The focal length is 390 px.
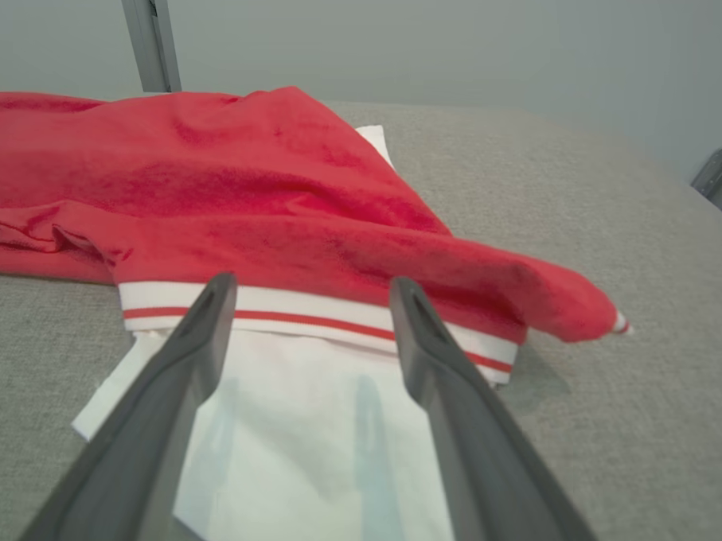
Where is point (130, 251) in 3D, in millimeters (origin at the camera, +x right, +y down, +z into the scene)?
(-96, -8, 152)

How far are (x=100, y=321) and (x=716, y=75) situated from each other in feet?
2.927

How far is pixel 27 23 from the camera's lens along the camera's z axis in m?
0.497

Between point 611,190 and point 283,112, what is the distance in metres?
0.231

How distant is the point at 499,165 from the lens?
28.7 centimetres

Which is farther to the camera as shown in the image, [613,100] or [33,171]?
[613,100]

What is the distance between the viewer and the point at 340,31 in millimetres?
566

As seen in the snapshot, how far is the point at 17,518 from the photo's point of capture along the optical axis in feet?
0.336

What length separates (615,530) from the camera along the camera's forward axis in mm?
131

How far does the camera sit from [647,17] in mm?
578

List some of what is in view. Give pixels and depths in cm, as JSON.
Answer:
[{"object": "striped hem", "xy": [318, 321], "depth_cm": 15.5}]

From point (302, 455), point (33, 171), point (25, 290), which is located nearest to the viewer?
point (302, 455)

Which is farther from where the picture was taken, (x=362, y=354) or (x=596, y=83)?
(x=596, y=83)

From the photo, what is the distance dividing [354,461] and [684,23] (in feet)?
2.564

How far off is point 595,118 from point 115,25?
30.54 inches

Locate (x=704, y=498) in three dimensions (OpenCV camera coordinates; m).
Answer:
(0.119, 0.079, 0.142)

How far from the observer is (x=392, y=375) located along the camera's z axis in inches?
5.95

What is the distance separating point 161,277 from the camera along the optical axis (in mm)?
147
